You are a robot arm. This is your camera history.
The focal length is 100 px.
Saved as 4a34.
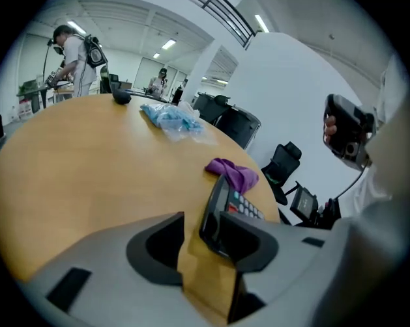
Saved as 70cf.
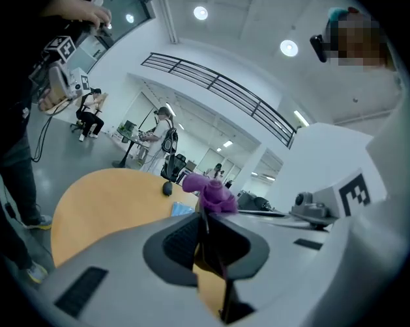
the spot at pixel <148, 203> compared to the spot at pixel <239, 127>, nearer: The spot at pixel <148, 203>.
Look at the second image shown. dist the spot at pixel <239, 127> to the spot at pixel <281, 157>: 1489 millimetres.
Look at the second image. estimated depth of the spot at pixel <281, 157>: 2410 millimetres.
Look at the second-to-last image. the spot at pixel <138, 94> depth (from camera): 1501 millimetres.
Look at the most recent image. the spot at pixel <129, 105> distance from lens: 3292 millimetres.
